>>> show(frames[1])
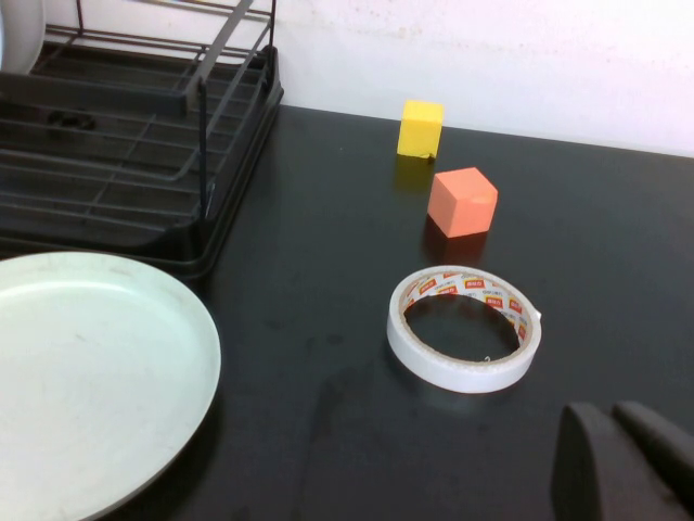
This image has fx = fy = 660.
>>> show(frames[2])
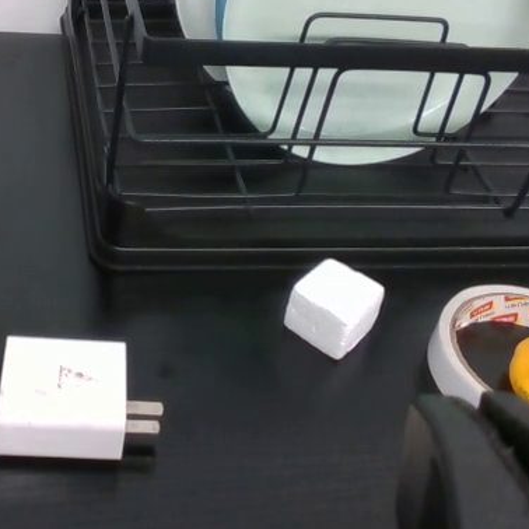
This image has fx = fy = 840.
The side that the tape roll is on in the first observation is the right.
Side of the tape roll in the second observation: right.
